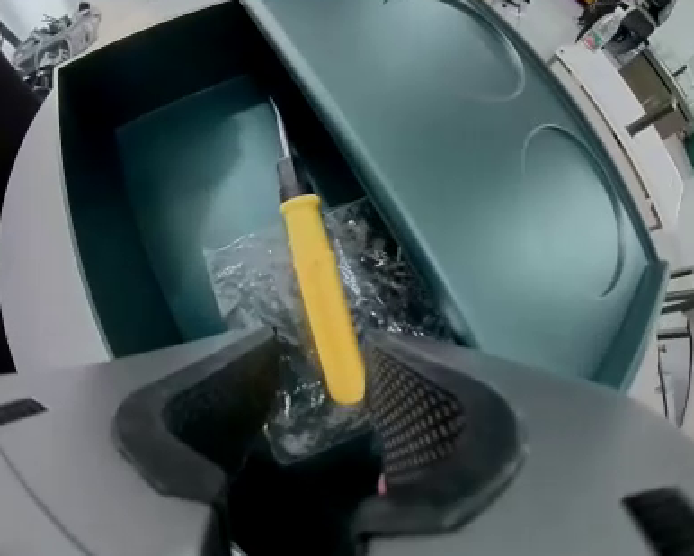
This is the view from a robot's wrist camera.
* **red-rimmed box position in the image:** Not in frame
* **dark teal rectangular box in frame:** Yes
* **shallower of the surface at (x=407, y=47) and the surface at (x=218, y=177):** The surface at (x=407, y=47)
